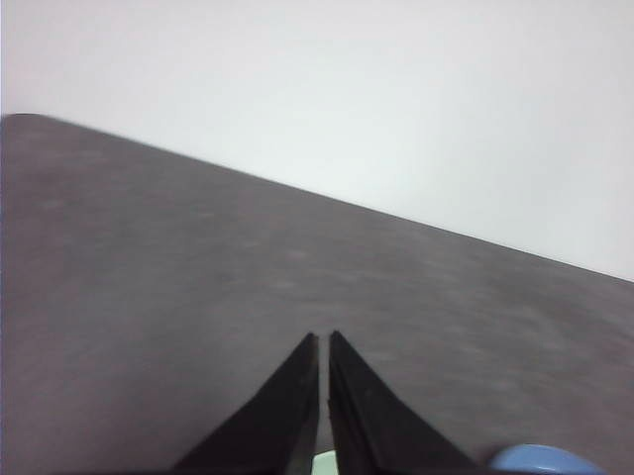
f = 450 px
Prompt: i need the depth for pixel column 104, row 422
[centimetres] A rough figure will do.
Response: Approximately 35cm.

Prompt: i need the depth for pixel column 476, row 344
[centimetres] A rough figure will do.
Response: Approximately 61cm.

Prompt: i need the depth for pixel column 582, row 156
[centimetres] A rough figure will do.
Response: Approximately 81cm.

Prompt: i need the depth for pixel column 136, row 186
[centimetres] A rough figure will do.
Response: Approximately 62cm.

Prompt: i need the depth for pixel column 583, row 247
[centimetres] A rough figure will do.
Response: Approximately 93cm.

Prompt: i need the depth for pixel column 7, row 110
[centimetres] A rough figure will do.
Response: Approximately 67cm.

